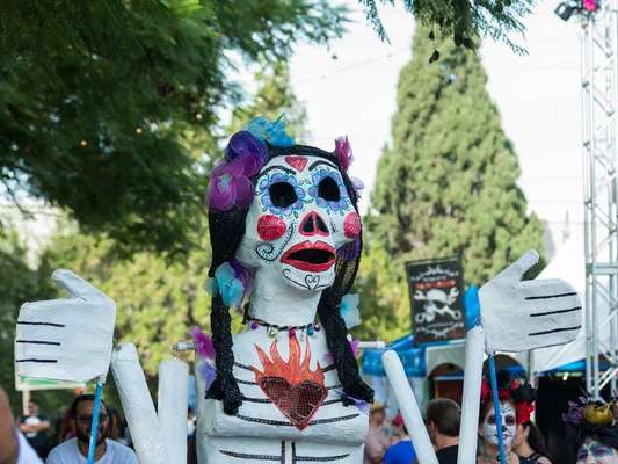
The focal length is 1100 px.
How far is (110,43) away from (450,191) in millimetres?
22026

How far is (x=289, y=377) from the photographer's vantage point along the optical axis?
190 inches

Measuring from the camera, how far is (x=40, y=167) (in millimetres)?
8349

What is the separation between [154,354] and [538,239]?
32.2 feet

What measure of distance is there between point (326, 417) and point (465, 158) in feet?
75.0

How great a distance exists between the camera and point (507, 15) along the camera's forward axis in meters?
4.81

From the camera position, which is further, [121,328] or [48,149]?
[121,328]

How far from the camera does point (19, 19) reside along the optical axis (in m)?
5.11

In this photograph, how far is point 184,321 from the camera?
2379 cm

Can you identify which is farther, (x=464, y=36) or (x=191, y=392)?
(x=191, y=392)

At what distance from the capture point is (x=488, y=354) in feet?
16.1

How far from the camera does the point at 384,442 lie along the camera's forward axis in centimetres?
818

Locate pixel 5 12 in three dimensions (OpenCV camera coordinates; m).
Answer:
(-1.40, -1.01, 5.05)

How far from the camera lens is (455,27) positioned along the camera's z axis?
478 cm

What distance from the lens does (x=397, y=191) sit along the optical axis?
28.1m

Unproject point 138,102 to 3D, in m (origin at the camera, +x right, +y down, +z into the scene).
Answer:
(-1.37, -1.04, 8.83)

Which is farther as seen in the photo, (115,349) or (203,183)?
(203,183)

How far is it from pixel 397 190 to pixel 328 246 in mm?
23313

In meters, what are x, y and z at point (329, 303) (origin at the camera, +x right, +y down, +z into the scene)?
(0.10, 0.34, 5.19)

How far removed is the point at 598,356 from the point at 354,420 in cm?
633

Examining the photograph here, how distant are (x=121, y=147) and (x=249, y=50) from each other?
1335 millimetres

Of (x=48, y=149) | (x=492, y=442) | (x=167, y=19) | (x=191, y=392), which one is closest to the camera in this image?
(x=492, y=442)

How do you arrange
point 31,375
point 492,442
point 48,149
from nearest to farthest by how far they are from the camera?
point 31,375, point 492,442, point 48,149
